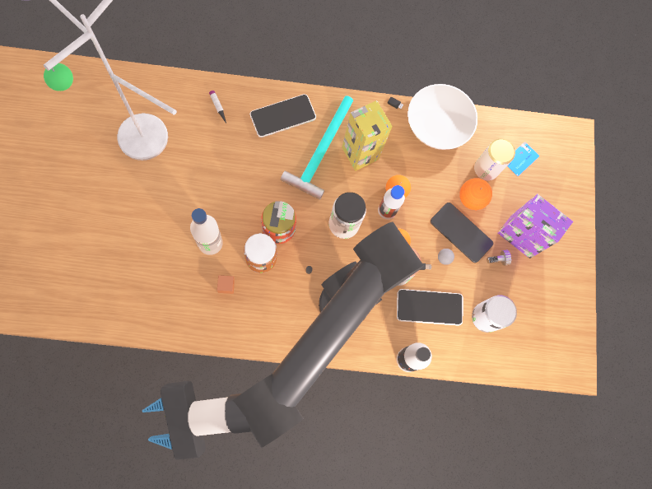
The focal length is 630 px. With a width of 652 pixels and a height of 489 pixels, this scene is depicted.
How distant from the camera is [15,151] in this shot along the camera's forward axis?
1.56m

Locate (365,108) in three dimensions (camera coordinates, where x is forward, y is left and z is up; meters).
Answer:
(1.434, -0.088, 0.308)

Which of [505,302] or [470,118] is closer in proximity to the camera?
[505,302]

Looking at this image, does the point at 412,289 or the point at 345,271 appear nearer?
the point at 345,271

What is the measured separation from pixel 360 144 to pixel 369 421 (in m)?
1.03

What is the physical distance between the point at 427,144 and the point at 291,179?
1.154 feet

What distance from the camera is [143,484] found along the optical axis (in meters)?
2.00

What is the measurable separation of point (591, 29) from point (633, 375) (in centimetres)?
135.3

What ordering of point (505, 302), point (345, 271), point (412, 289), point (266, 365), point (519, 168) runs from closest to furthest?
point (345, 271)
point (505, 302)
point (412, 289)
point (519, 168)
point (266, 365)

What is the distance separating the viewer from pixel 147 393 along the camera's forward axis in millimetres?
2066

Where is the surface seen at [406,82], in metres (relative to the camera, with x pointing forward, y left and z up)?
(2.412, -0.305, 0.614)

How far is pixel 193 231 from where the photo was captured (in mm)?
1384

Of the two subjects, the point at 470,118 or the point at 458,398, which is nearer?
the point at 470,118

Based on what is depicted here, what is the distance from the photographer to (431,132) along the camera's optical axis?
1.65 m

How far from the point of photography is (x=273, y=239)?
1507 mm

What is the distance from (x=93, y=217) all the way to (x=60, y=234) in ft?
0.28

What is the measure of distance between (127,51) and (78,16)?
9.27 inches

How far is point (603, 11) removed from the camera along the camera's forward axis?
255.5cm

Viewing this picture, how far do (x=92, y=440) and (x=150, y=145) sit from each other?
3.360 feet

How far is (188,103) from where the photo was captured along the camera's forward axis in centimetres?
162.4

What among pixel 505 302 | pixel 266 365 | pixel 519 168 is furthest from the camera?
pixel 266 365

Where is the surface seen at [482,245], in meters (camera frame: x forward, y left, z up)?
(1.579, -0.388, -0.003)

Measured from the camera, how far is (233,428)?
114.9 centimetres
